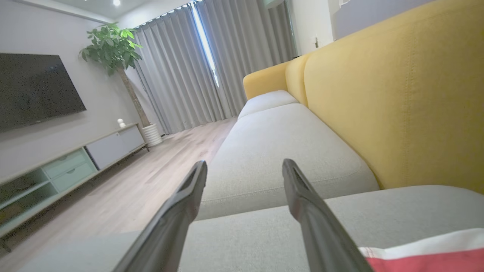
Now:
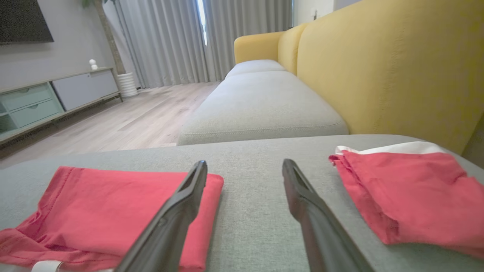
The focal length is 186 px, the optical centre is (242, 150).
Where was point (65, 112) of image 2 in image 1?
[98, 171]
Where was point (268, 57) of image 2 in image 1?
[277, 88]
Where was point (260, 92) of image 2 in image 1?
[270, 138]
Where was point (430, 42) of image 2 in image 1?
[448, 77]
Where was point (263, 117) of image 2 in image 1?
[274, 174]
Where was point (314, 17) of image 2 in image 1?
[316, 44]
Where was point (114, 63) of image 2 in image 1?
[139, 118]
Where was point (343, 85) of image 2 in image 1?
[356, 123]
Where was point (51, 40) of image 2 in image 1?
[84, 109]
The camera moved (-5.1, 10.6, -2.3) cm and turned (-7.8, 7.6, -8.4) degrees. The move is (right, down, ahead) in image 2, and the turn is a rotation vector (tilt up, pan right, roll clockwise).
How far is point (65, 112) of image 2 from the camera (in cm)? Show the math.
Same point in image 1: (98, 171)
Lens distortion: too large to triangulate
Estimated depth ≈ 188.8 cm
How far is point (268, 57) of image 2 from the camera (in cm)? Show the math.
Same point in image 1: (277, 88)
Lens distortion: small
With the camera's turn undone = (277, 88) rotated by (7.8, -7.6, 8.4) degrees = (264, 64)
Shift in y = 64 - 57 = 7 px, too small to triangulate
Estimated depth ≈ 249.5 cm
